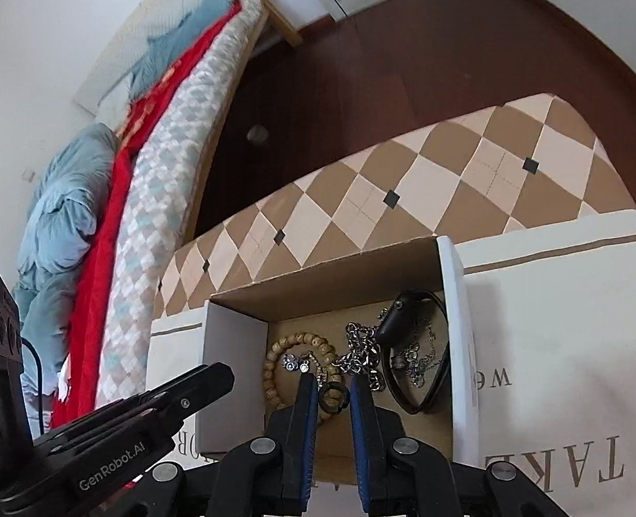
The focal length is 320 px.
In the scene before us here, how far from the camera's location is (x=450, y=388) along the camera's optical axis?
0.177m

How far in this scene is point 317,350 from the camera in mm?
245

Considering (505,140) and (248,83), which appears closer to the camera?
(505,140)

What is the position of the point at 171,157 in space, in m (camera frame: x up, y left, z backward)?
(0.238, 0.331, -0.654)

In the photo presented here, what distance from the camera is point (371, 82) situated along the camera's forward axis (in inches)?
43.21

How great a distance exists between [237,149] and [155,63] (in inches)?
31.18

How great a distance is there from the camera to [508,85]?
75.6cm

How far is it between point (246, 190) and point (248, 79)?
107.8cm

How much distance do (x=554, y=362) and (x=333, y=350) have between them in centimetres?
15.9

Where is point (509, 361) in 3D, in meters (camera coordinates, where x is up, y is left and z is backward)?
(-0.060, -0.118, -0.164)

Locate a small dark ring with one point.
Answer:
[331,397]

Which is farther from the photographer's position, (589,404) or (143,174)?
(143,174)

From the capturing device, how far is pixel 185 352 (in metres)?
0.347

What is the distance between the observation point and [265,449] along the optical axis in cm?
6.8

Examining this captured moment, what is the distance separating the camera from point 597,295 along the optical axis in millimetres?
144

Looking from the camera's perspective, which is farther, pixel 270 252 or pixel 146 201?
pixel 146 201

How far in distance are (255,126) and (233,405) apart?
4.400ft

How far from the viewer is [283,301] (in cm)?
23.7
